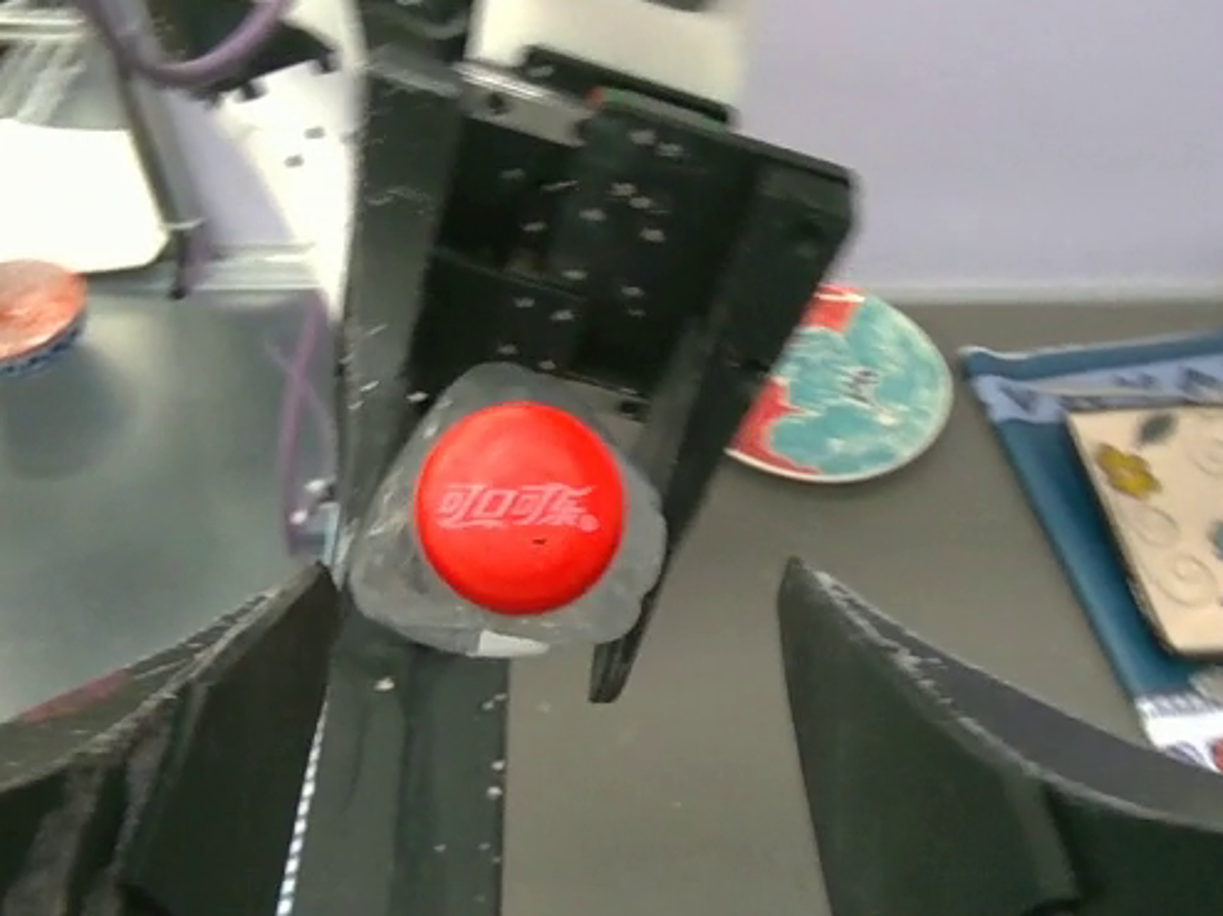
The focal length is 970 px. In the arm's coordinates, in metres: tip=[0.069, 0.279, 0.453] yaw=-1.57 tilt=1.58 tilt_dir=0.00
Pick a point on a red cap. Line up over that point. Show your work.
Red cap: at (518, 513)
Spot straight below the gripper: (557, 585)
Offset right in the image ≈ -0.006 m
Offset up in the image ≈ -0.003 m
Image right, in the arm's axes = (cos(yaw), sin(yaw)) = (cos(-1.57), sin(-1.57)) = (0.001, -1.000)
Image up, in the arm's axes = (-sin(yaw), cos(yaw)) = (1.000, 0.001)
Move = offset right × image right + offset up × image up = -0.006 × (0.001, -1.000) + (-0.003) × (1.000, 0.001) = (-0.003, 0.006) m
New position = tip + move = (0.069, 0.279) + (-0.003, 0.006) = (0.066, 0.285) m
Length of the move = √((-0.003)² + 0.006²) = 0.007 m
Lined up before moving (within 0.02 m)? 0.007 < 0.02, so yes
